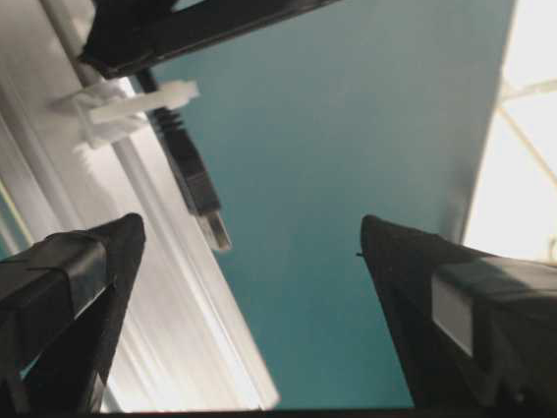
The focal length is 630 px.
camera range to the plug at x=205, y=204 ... 20cm
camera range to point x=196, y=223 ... 24cm
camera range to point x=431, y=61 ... 41cm
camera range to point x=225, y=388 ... 24cm
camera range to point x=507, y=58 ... 48cm
